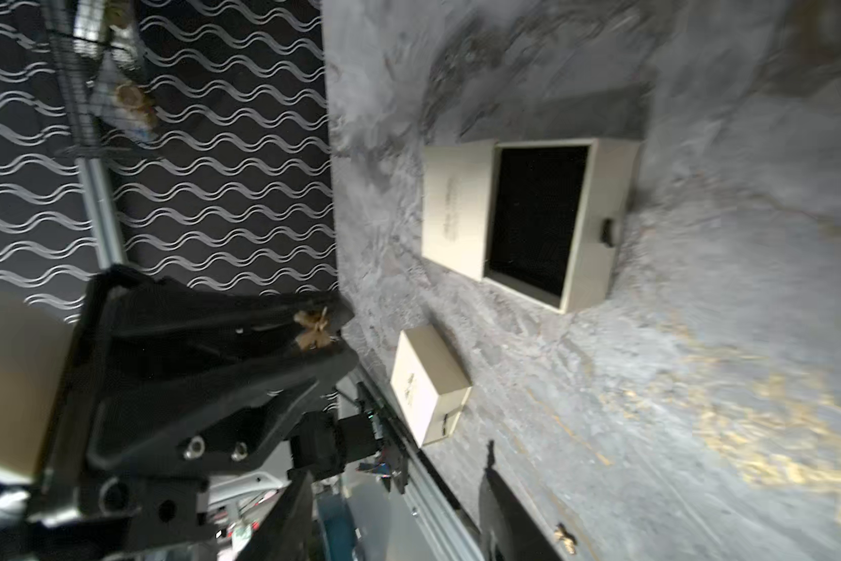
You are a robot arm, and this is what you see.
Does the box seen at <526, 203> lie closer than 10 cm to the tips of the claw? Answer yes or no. No
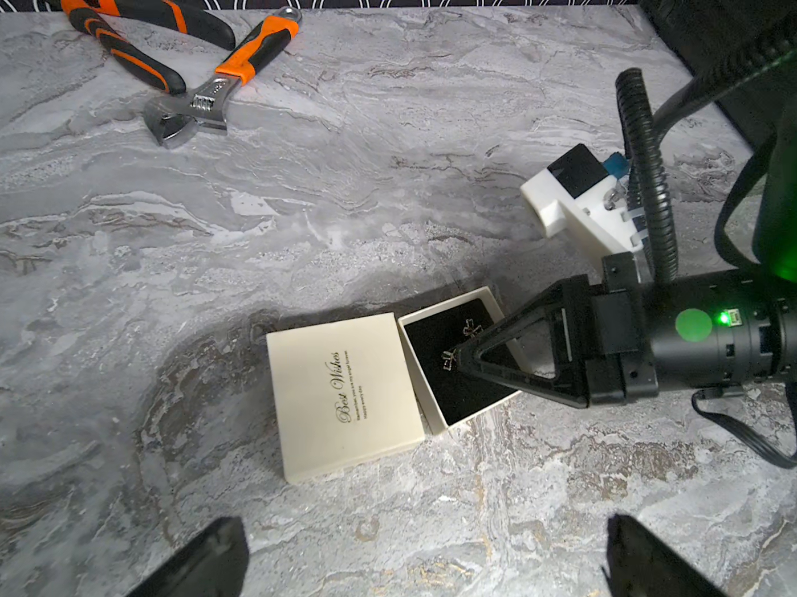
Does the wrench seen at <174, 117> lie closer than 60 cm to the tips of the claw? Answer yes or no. Yes
